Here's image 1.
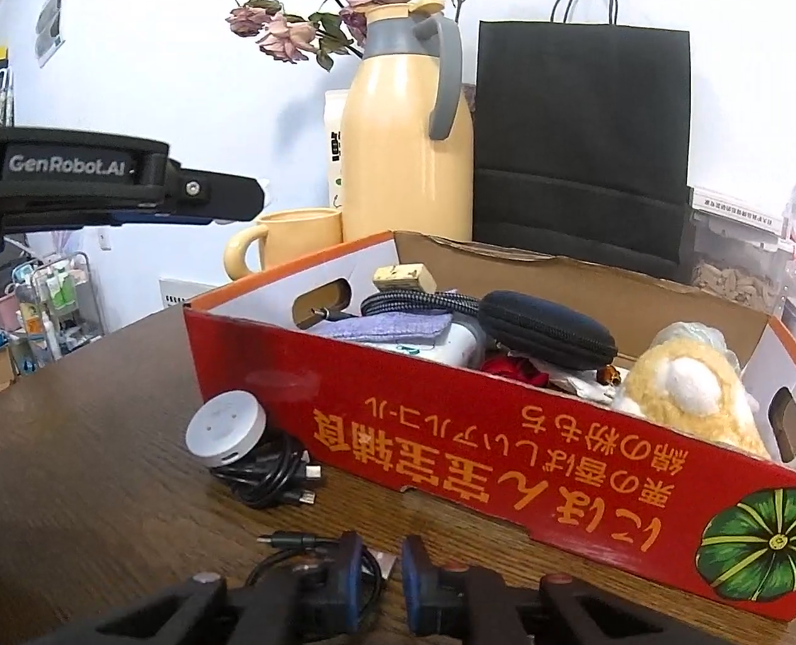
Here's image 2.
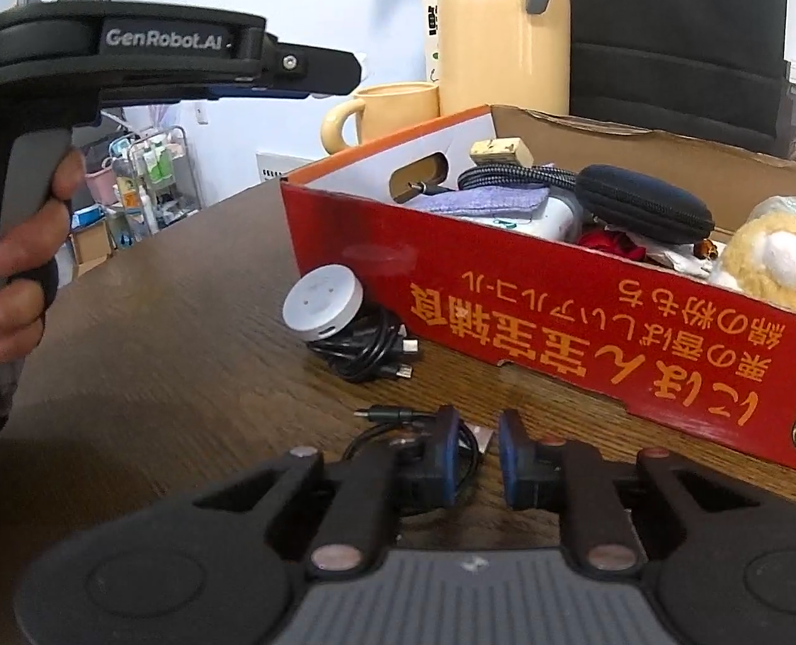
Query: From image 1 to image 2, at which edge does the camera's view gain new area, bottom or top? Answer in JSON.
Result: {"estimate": "bottom"}
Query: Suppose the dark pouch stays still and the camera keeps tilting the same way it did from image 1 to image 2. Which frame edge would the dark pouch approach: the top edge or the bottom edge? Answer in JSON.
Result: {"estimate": "the top edge"}
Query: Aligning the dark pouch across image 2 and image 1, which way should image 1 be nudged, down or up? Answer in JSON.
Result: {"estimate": "up"}
